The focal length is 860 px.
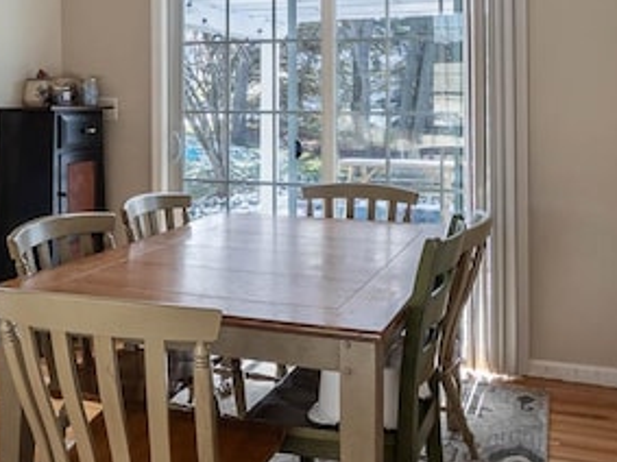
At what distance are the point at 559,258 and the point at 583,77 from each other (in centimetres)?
83

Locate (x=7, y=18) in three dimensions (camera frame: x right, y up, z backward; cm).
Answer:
(-158, 112, -430)

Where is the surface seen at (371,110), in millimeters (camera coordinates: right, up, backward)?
(311, 619, -4435)

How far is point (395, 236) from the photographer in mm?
3045

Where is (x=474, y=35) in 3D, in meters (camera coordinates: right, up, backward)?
(0.75, 0.91, -4.09)

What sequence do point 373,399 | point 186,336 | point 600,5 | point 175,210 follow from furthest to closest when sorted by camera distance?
point 600,5
point 175,210
point 373,399
point 186,336

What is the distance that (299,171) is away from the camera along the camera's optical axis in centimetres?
461

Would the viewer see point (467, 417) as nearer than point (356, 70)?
Yes

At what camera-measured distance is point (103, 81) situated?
15.6ft

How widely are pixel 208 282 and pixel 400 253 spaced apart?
72 cm

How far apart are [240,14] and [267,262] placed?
2.44 m

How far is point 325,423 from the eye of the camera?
221cm

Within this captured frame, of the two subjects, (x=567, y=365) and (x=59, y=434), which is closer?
(x=59, y=434)

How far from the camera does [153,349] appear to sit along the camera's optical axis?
61.5 inches

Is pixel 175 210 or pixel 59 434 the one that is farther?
pixel 175 210

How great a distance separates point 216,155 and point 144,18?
2.84 ft

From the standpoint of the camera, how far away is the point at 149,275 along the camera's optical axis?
2301 millimetres

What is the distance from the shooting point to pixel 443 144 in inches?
172

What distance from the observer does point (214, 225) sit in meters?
3.27

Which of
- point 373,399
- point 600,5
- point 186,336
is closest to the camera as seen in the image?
point 186,336

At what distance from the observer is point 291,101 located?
15.0ft

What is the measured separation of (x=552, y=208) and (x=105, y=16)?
2577 mm

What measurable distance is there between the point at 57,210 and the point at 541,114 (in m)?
2.38
